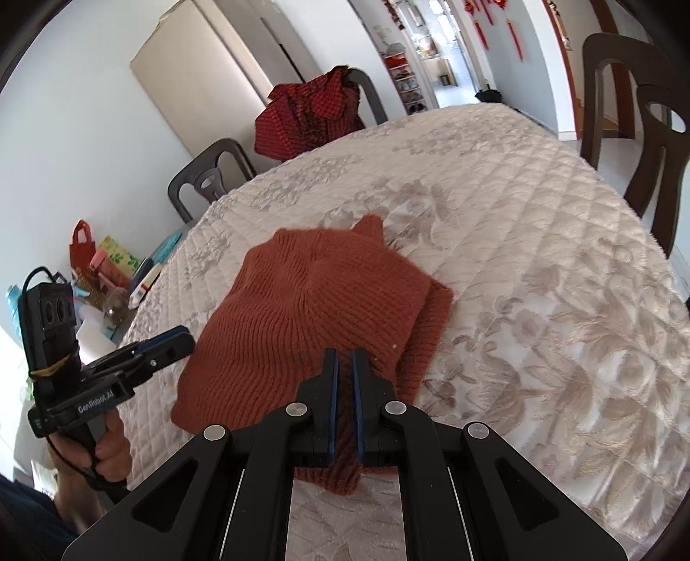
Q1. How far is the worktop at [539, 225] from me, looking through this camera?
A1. 16.4 cm.

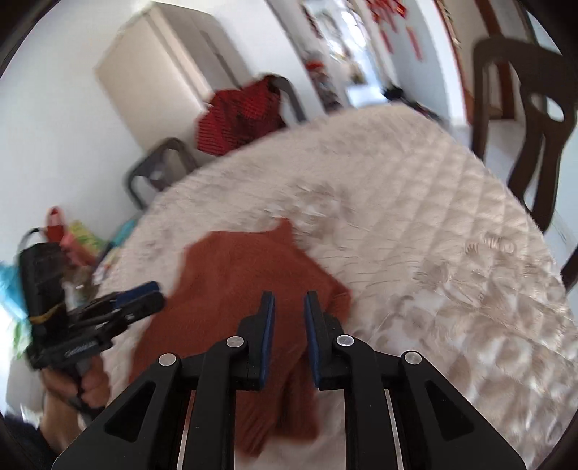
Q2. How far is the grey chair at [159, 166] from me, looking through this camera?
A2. 84.7 cm.

